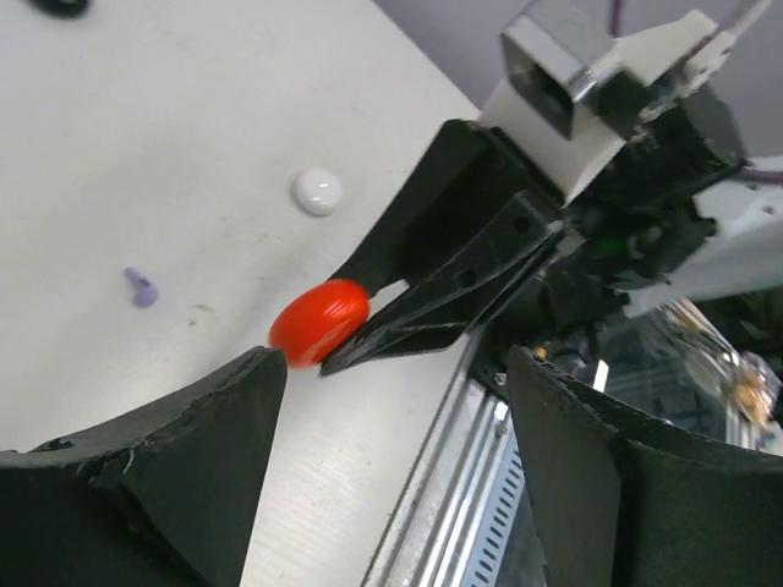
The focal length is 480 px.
the red disc forward separation from the fingertips along the approach axis:
0.04 m
sideways move to the red disc:
0.03 m left
